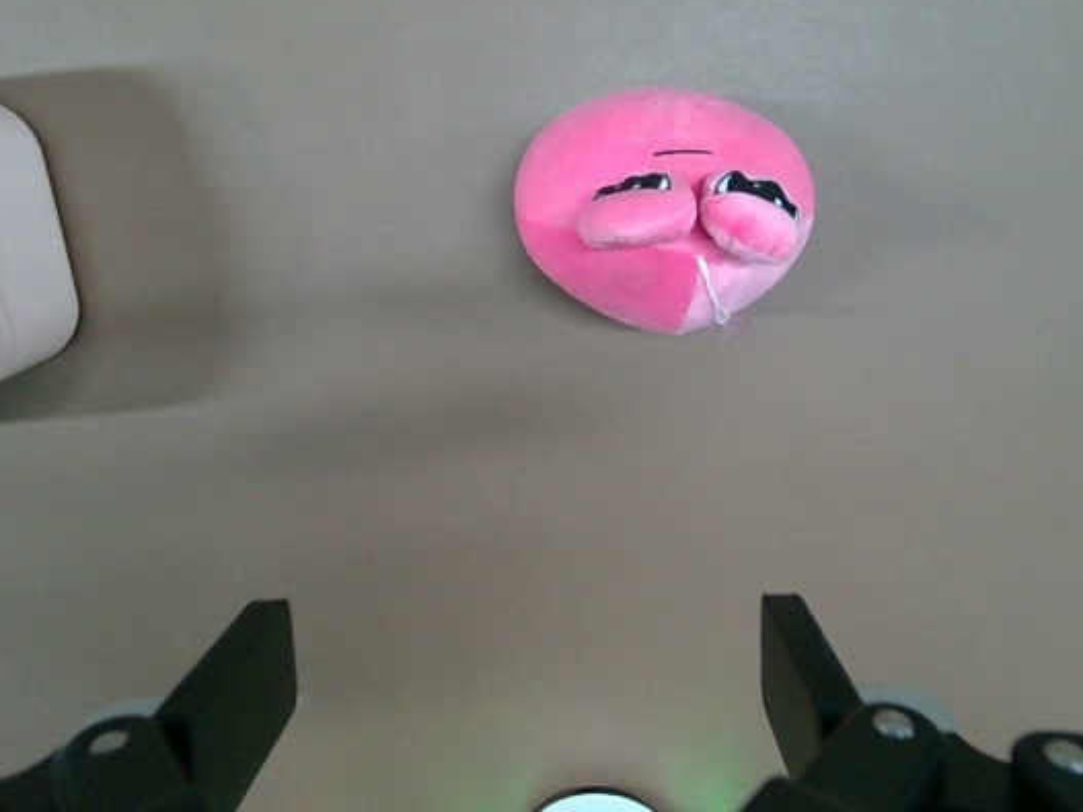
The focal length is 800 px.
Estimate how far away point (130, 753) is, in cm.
10.2
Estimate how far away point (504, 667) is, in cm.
66.4
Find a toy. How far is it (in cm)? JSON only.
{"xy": [664, 204], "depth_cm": 40.0}
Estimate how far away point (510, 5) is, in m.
0.553
